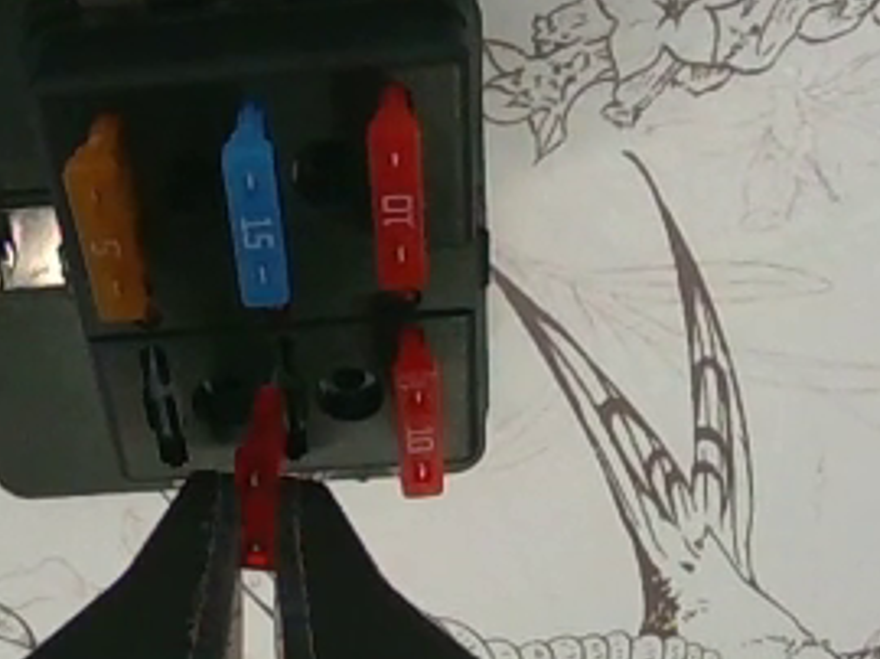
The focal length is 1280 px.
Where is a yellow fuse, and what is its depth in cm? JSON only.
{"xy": [96, 177], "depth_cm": 13.1}
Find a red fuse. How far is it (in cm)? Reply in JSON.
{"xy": [392, 132], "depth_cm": 12.4}
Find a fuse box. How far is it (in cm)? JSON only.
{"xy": [177, 96], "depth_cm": 13.2}
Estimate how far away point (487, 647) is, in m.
0.210
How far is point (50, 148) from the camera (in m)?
0.136
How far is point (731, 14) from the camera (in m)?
0.146
